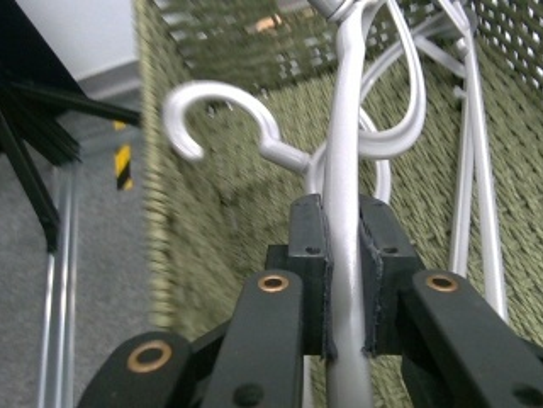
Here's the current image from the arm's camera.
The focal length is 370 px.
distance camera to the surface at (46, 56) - 1064 millimeters
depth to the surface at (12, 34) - 989 millimeters
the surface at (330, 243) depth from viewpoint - 90 millimeters
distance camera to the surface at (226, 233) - 245 millimeters
